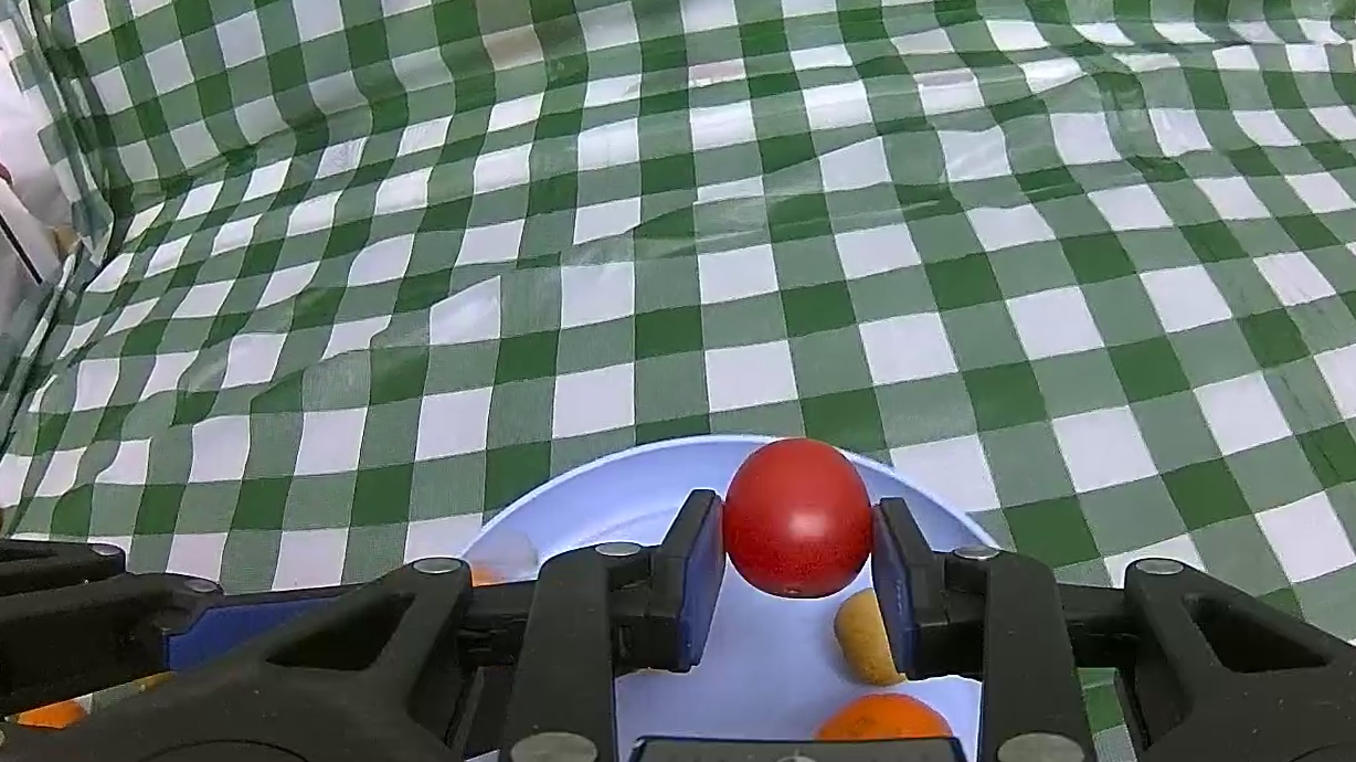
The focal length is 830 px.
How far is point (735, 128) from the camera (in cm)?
42.3
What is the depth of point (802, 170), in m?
0.394
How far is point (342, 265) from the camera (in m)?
0.385
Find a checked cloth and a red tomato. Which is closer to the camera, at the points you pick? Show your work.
Checked cloth: at (918, 78), depth: about 43.7 cm
Red tomato: at (798, 517), depth: about 13.3 cm
Compare the depths: 13.3 < 43.7
Answer: red tomato
